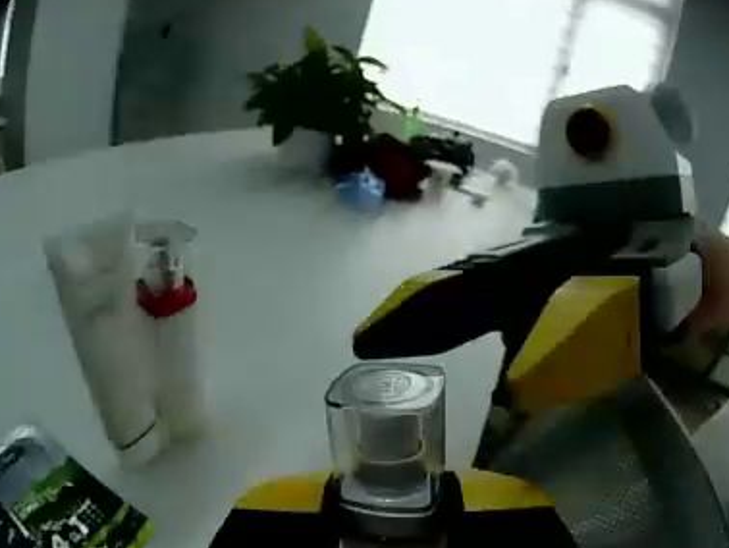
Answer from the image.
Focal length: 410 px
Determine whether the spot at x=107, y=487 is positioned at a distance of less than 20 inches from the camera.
yes
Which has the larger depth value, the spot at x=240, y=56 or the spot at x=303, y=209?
the spot at x=240, y=56
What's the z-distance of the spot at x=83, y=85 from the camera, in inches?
roughly 79.5 inches
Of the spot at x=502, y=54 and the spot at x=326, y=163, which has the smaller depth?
the spot at x=326, y=163
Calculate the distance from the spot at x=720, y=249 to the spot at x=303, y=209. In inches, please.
roughly 28.7 inches
